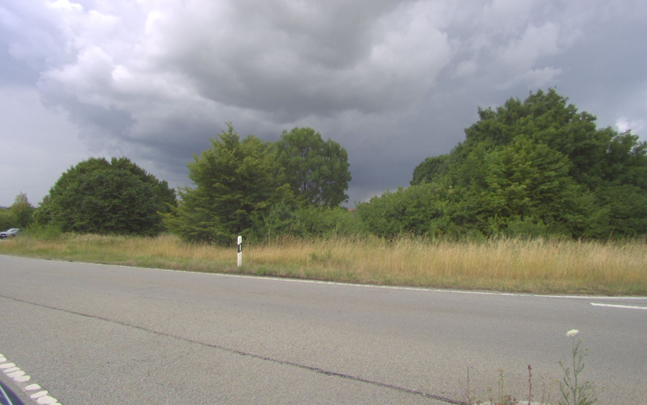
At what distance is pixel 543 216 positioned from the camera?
21660 mm

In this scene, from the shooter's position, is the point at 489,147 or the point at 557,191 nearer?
the point at 557,191

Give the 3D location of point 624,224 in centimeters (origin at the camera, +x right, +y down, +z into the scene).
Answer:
(1639, 114, 2144)

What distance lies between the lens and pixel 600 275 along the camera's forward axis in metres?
10.2

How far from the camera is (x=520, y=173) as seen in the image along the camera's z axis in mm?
21692

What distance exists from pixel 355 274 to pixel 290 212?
11.8 meters

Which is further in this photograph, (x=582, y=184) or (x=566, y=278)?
(x=582, y=184)

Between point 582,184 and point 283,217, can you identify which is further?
point 582,184

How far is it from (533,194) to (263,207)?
15187mm

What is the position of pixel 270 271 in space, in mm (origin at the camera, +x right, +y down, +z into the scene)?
(-1473, 1855, 10409)

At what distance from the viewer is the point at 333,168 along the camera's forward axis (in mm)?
25919

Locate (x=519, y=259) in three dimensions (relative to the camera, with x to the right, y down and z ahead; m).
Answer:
(6.54, 1.85, 12.94)

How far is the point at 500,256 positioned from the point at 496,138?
16.5m

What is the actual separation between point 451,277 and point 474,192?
505 inches

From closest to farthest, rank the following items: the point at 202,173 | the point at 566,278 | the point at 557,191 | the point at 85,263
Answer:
the point at 566,278, the point at 85,263, the point at 202,173, the point at 557,191

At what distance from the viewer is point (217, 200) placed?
1965 centimetres

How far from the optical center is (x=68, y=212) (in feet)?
98.5

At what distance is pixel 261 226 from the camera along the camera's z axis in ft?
63.5

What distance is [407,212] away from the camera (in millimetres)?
20916

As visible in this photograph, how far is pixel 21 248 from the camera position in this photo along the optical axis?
76.3 ft

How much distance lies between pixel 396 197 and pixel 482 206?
469 cm

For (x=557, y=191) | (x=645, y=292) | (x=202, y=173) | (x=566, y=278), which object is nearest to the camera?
(x=645, y=292)

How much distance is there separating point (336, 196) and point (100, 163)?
94.1ft
